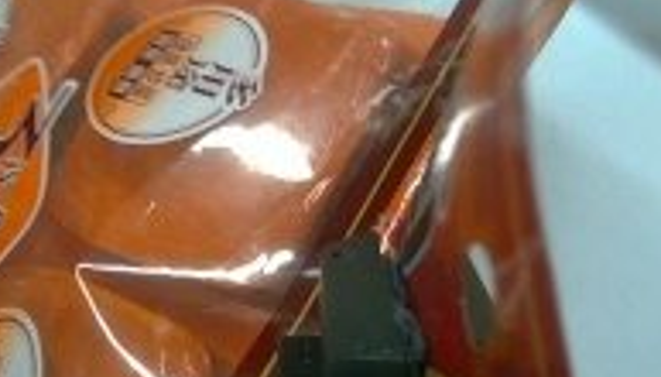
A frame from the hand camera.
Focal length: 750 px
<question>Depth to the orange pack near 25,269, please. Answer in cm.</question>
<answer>Roughly 13.6 centimetres.</answer>
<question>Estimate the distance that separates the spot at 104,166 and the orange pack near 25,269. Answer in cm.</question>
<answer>About 2.5 centimetres, straight-line.</answer>
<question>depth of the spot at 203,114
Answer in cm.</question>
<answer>Close to 15.2 centimetres.</answer>
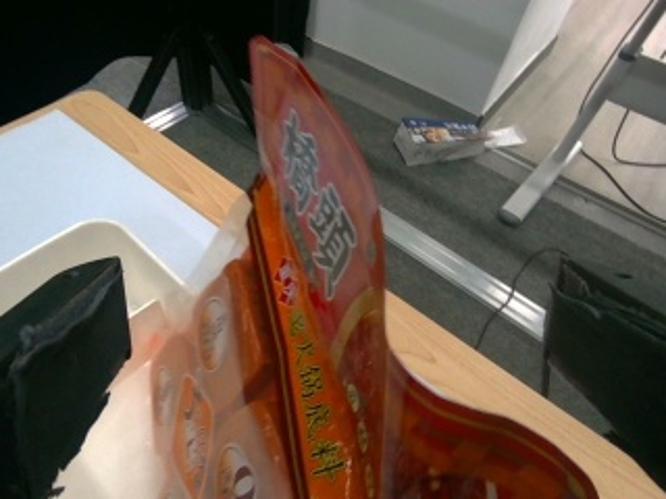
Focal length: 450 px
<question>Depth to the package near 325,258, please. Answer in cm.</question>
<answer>Roughly 15.4 centimetres.</answer>
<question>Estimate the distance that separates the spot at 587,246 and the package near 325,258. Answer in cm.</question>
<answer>About 145.4 centimetres, straight-line.</answer>
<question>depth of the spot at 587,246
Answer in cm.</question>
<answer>Close to 139.7 centimetres.</answer>
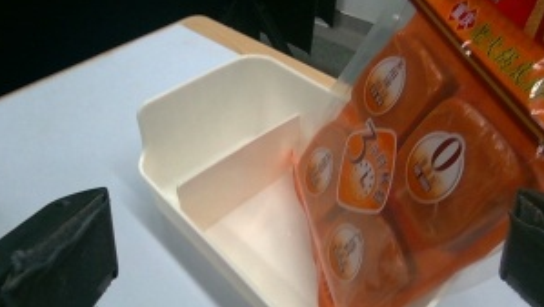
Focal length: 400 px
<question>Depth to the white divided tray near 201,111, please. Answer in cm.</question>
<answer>Roughly 33.8 centimetres.</answer>
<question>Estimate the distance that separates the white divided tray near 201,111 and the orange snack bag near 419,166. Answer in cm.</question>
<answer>About 19.6 centimetres, straight-line.</answer>
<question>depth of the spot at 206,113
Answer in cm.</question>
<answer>Close to 34.3 centimetres.</answer>
